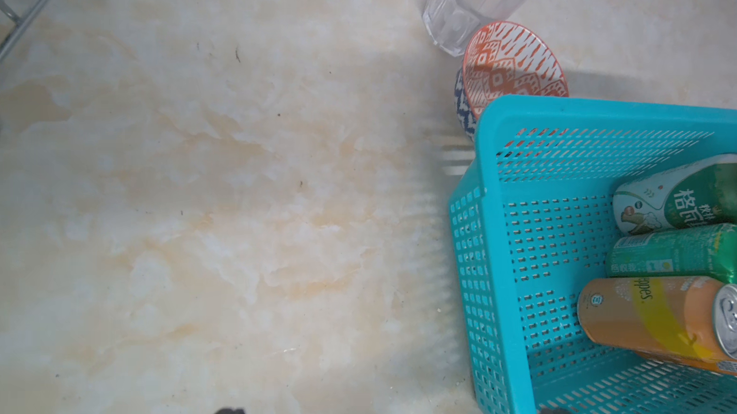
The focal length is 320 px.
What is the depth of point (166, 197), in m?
0.22
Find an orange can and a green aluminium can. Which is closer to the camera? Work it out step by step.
Orange can: at (684, 316), depth ~ 24.2 cm
Green aluminium can: at (722, 189), depth ~ 27.1 cm
Compare the depths: 24.2 < 27.1
Closer to the camera: orange can
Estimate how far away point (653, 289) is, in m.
0.27
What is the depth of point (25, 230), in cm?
19.3
